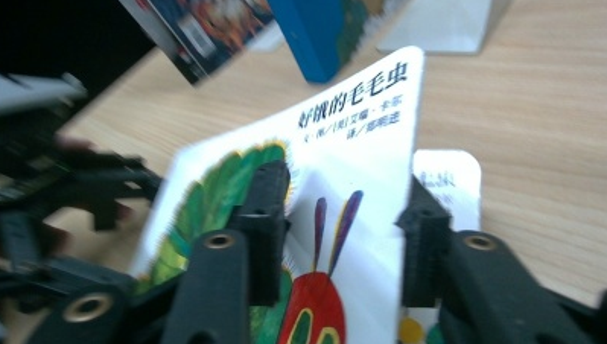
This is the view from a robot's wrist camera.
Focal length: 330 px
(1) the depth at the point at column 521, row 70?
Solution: I'd say 200 mm.
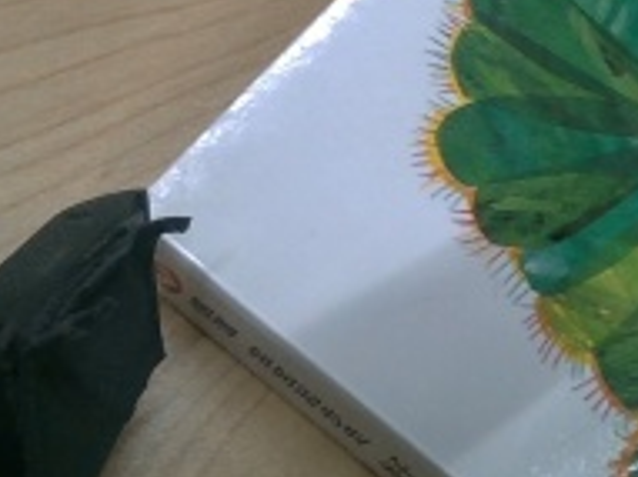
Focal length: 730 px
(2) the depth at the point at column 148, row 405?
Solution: I'd say 113 mm.
